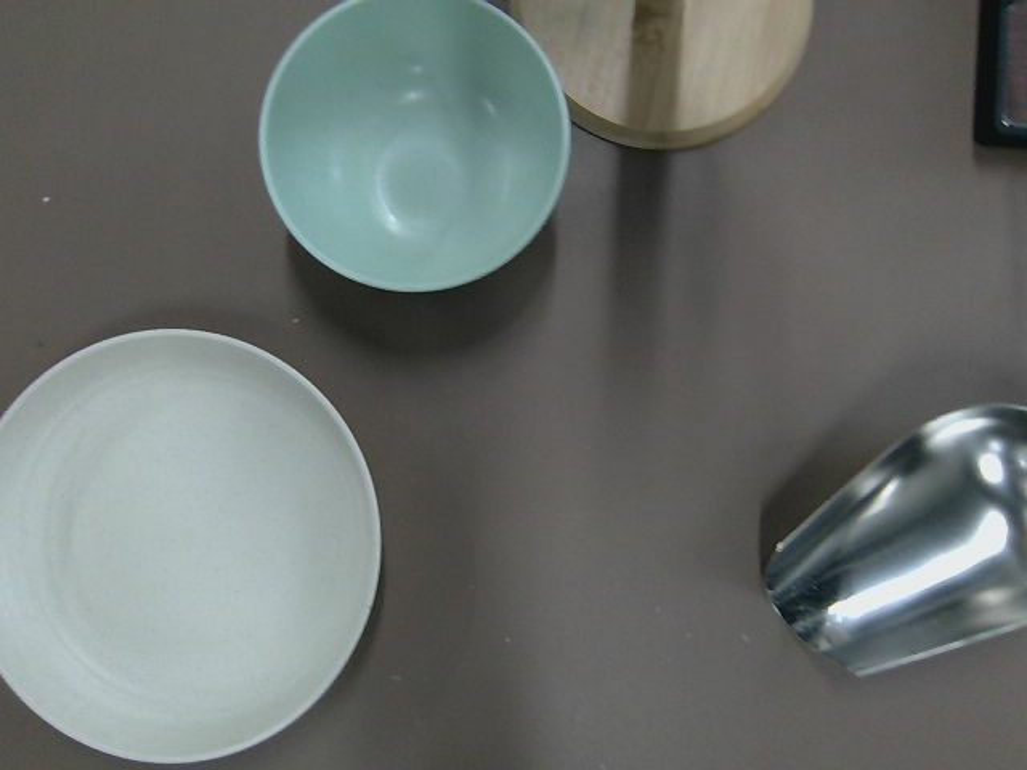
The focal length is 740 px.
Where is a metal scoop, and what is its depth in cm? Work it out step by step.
Location: (915, 547)
Opposite edges: (884, 451), (932, 655)
Apparent span = √((932 − 884)² + (655 − 451)²) = 210 px
Actual span ≈ 9.6 cm
Distance = focal length × actual span / apparent span = 740 × 9.6 / 210 = 33.8 cm
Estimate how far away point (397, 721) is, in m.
0.364
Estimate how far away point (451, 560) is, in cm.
36.7
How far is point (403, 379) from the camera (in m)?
0.372
